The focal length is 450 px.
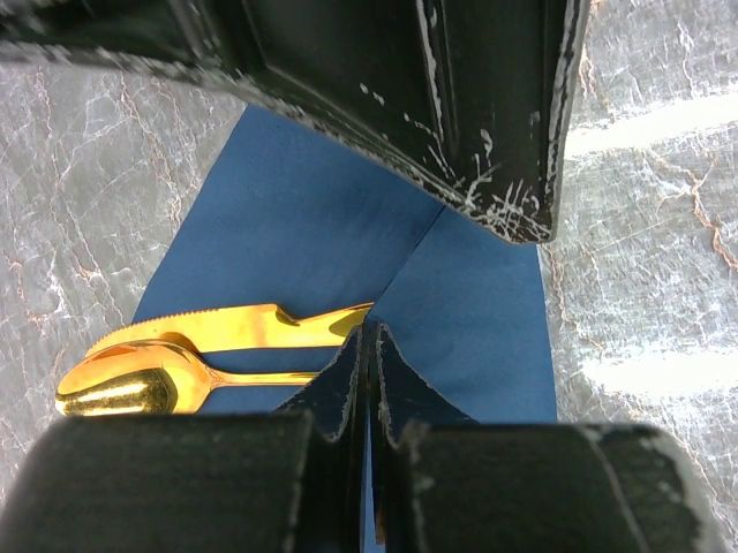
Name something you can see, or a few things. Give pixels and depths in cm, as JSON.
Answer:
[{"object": "navy paper napkin", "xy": [301, 230], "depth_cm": 18.6}, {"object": "knife", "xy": [220, 328], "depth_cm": 19.7}, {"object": "spoon", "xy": [128, 386], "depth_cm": 19.4}]

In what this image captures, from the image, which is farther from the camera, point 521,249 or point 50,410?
point 50,410

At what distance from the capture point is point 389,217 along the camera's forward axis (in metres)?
0.173

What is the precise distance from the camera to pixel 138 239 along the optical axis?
0.703 feet

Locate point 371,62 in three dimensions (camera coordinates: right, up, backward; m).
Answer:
(-0.001, 0.038, -0.079)

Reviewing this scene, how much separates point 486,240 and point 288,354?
9.2cm

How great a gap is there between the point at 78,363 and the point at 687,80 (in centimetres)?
29.1

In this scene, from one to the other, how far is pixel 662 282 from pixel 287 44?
136 millimetres

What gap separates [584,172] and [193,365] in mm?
173

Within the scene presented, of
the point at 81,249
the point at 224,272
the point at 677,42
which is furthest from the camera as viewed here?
the point at 81,249

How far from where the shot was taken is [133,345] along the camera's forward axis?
8.12 inches

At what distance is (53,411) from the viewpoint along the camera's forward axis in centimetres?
24.4

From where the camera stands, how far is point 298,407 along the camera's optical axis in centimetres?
8.4

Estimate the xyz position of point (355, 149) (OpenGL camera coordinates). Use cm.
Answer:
(-0.4, 2.6, -9.2)

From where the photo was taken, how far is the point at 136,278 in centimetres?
21.7

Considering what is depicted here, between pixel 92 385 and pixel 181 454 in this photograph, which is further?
pixel 92 385

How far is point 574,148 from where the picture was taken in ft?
0.497

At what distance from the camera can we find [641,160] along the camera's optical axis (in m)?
0.145
